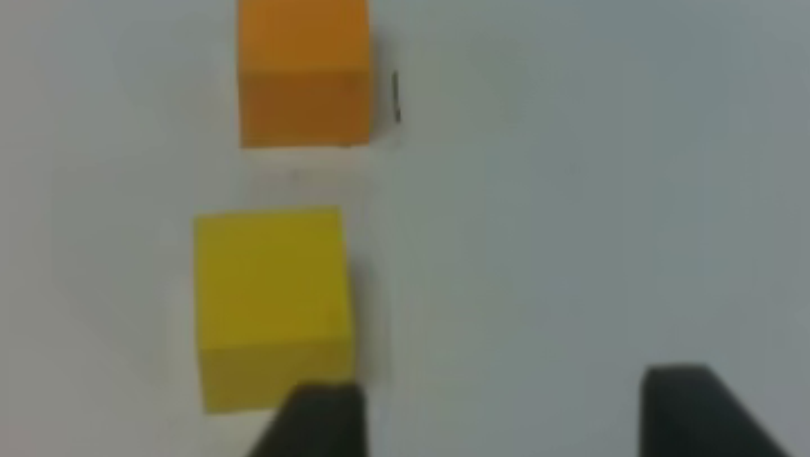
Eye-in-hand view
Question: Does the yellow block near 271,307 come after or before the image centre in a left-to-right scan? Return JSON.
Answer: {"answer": "before"}

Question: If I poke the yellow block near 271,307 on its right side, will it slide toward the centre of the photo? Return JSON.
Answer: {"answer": "no"}

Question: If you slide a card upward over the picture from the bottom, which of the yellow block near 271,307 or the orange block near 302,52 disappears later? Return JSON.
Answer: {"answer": "the orange block"}

